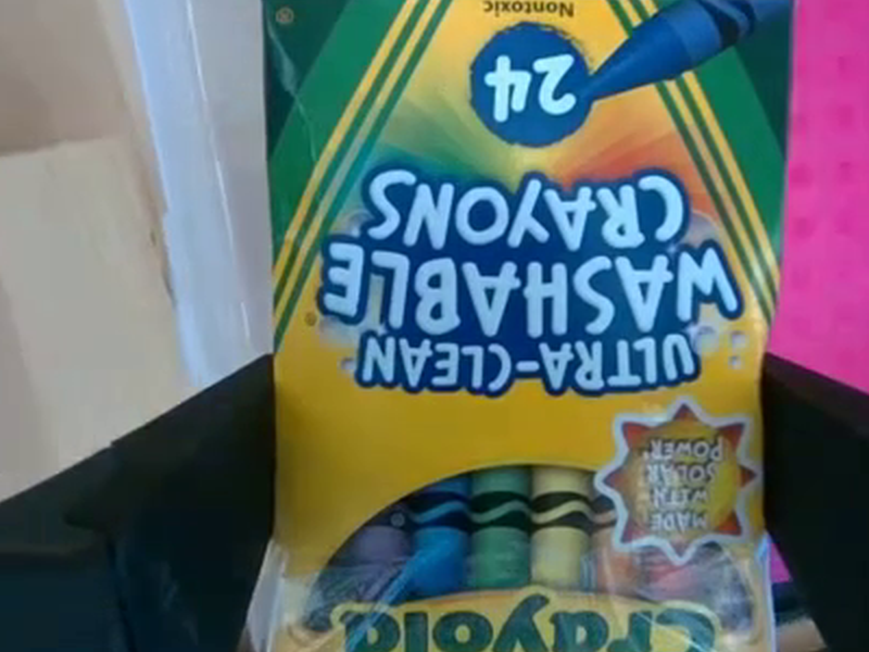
> What is the Euclidean distance from the gripper fingertips to the brand name at <524, 633>?
Distance is 1.3 in.
> Report the yellow-green crayon box at <520, 274>'s offset above or below the gripper's aim line in the gripper's frame.
The yellow-green crayon box at <520, 274> is 1.0 in up.
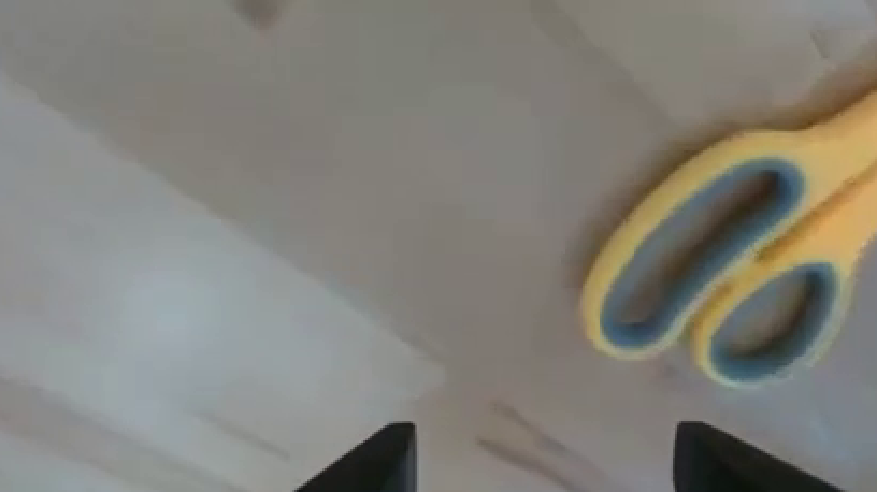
> What is the Euclidean distance from the gripper fingertips to the yellow-handled scissors at <787, 235>?
Distance is 3.9 in.
